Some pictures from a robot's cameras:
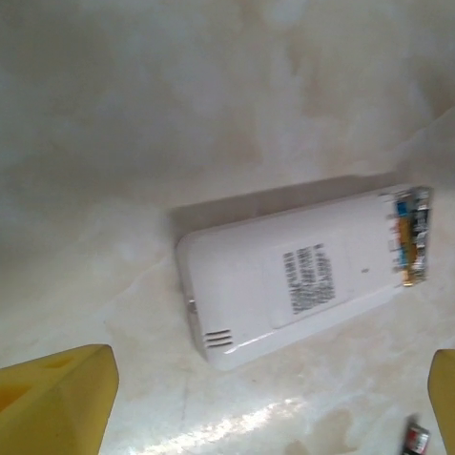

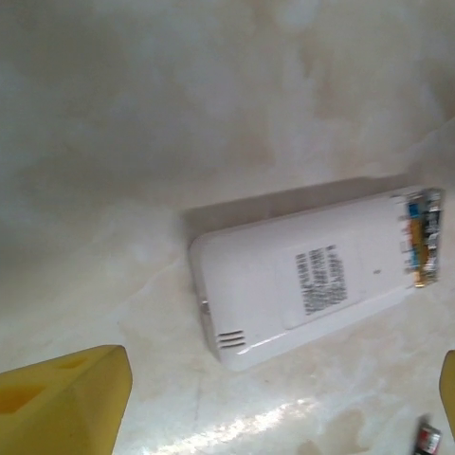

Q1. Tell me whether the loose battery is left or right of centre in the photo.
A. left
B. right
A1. B. right

